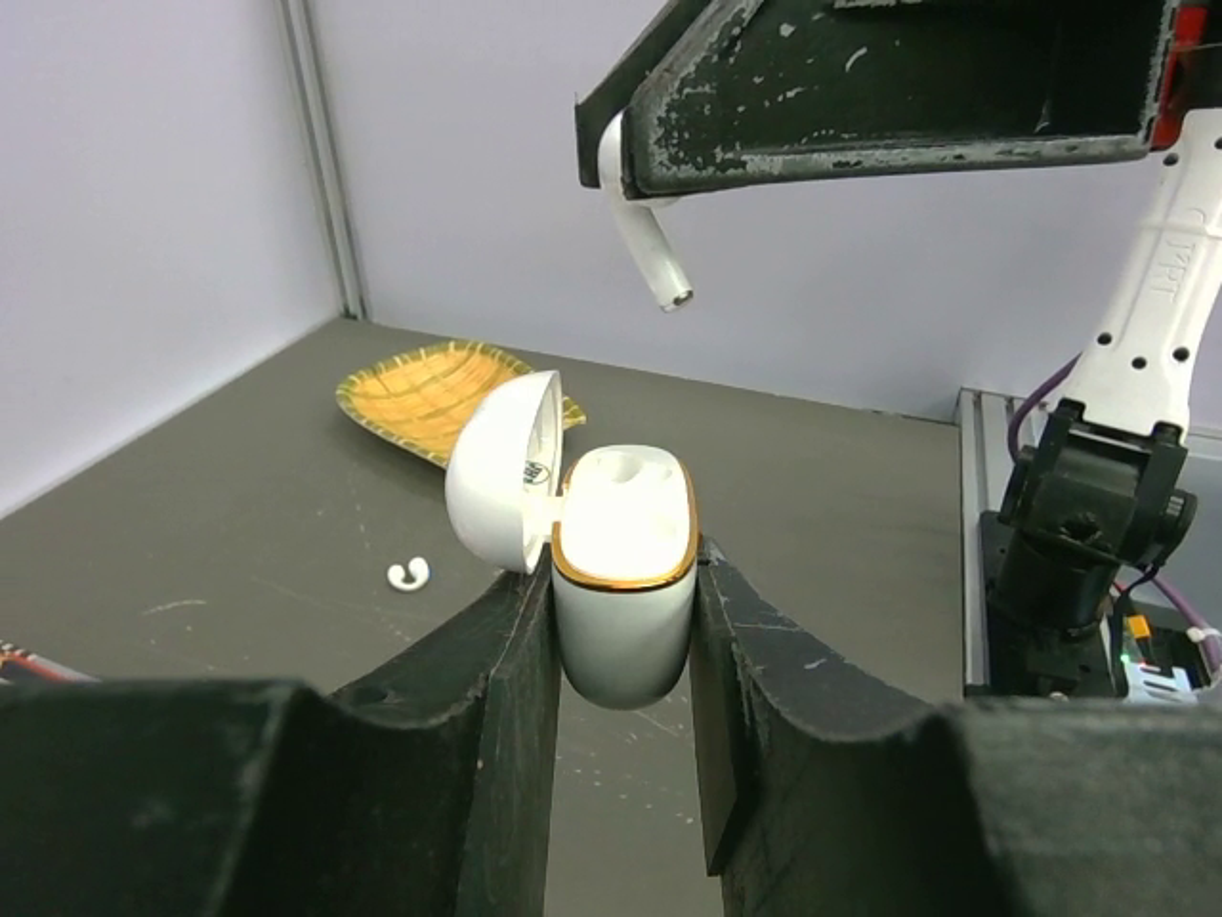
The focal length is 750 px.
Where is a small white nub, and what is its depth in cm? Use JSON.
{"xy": [417, 564], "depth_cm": 52.2}
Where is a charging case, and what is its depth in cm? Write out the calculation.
Pixel: (621, 530)
Opposite edges: (489, 396), (686, 652)
Size in the image = sqrt((686 - 489)**2 + (652 - 396)**2) = 323 px
Physical size ~ 5.0 cm
Distance from the camera = focal length * physical size / size in the image = 750 * 5.0 / 323 = 11.6 cm
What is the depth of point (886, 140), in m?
0.114
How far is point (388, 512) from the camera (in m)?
0.586
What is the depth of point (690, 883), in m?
0.355
